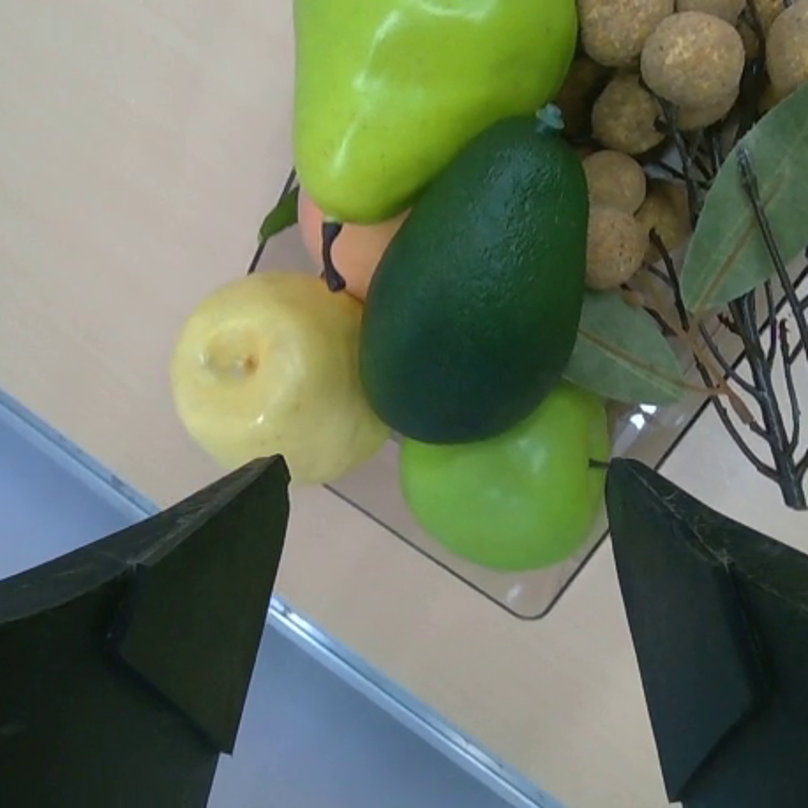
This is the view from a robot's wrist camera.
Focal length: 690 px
- Find a leaf. Give the pixel, then the depth in centimetres.
- (x=770, y=182), 17.5 cm
- Find a pear and give the pixel.
- (x=415, y=67)
- Can the camera see the avocado right now? True or false?
- True.
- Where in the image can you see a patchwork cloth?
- I don't see the patchwork cloth anywhere in the frame.
